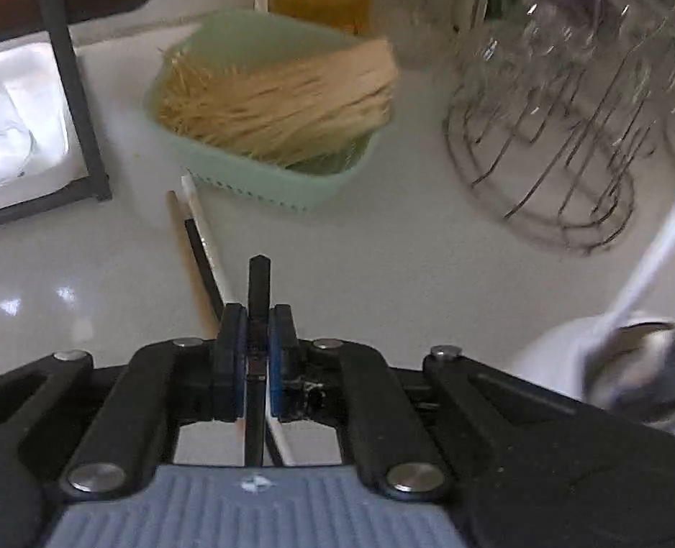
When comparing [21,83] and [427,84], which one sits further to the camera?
[427,84]

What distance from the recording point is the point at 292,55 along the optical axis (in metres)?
0.359

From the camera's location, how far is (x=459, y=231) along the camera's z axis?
359mm

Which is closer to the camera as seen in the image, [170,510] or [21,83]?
[170,510]

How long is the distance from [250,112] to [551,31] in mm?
198

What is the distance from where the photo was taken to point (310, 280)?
0.323 metres

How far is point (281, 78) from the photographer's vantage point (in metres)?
0.303

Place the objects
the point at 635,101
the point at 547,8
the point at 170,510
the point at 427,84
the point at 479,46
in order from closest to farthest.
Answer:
the point at 170,510 → the point at 547,8 → the point at 479,46 → the point at 635,101 → the point at 427,84

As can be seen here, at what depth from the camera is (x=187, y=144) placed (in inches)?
10.98

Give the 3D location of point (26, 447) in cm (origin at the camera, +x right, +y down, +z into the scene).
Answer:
(-4.1, 2.6, 6.3)

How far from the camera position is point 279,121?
0.998 ft

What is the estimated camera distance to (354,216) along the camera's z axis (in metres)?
0.350

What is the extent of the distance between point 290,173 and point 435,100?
19.7 centimetres

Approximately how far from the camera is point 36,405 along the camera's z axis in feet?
0.233

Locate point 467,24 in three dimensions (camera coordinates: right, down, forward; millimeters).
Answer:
(103, -182, 367)

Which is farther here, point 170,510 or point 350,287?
point 350,287

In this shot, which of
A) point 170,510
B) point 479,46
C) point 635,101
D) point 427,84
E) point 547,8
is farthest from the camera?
point 427,84

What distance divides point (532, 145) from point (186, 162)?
0.273 m

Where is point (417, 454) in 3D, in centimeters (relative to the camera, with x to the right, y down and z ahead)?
(1.1, 2.4, 7.0)

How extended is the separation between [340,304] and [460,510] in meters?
0.259

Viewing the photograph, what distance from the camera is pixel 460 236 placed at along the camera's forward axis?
1.173ft

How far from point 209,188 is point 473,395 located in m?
0.286

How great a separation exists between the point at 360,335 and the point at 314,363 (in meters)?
0.203
